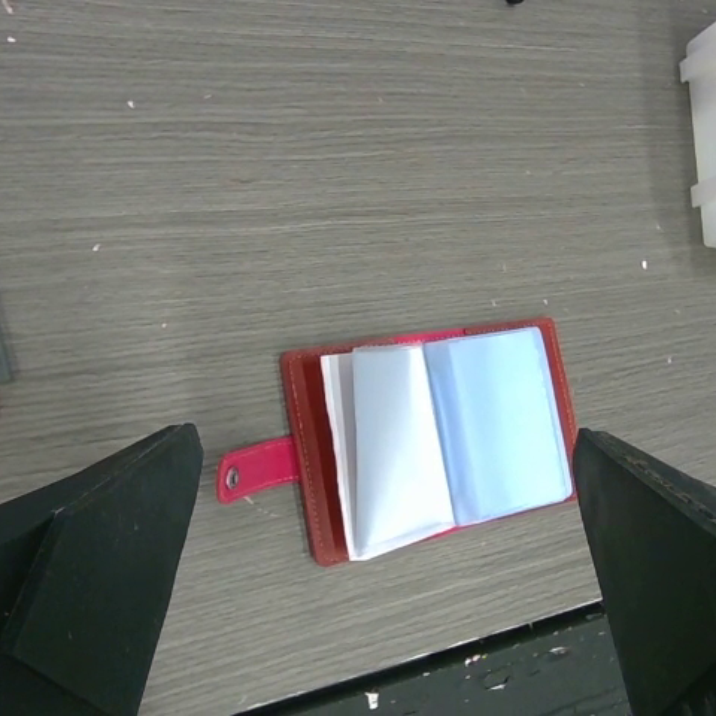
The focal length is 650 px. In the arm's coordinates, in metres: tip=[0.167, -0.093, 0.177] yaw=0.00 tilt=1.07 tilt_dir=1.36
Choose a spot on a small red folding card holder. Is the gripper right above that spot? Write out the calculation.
Small red folding card holder: at (293, 458)
Going straight down, the gripper lands at: (263, 453)
Error right in the picture: about 0.015 m
Error up in the picture: about -0.003 m
Picture right, in the arm's axes = (cos(yaw), sin(yaw)) = (cos(0.00), sin(0.00)) = (1.000, 0.000)
Picture up, in the arm's axes = (-sin(yaw), cos(yaw)) = (0.000, 1.000)
Move = error right * picture right + error up * picture up = 0.015 * (1.000, 0.000) + (-0.003) * (0.000, 1.000) = (0.015, -0.003) m
New position = tip + move = (0.167, -0.093) + (0.015, -0.003) = (0.182, -0.096) m
Distance to move = sqrt(0.015^2 + (-0.003)^2) = 0.015 m
Lined up (within 0.02 m)? 0.015 < 0.02, so yes
